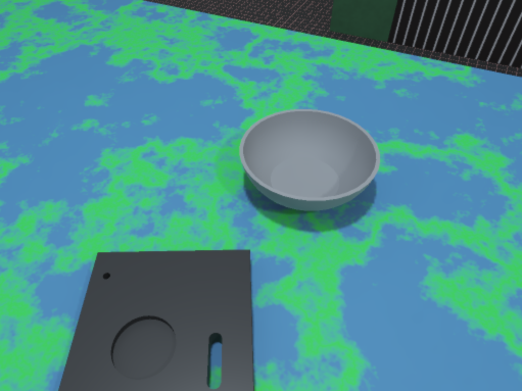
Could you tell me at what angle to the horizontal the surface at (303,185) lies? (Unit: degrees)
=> 0
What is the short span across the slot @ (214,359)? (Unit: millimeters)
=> 8
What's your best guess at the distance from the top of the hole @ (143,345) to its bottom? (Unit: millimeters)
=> 5
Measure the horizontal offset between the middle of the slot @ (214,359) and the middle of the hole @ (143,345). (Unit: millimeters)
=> 43
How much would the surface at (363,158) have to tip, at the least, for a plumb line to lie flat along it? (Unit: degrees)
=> 28
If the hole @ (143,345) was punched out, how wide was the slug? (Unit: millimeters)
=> 38
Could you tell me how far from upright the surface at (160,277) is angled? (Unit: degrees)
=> 90
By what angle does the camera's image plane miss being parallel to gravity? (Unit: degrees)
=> 47
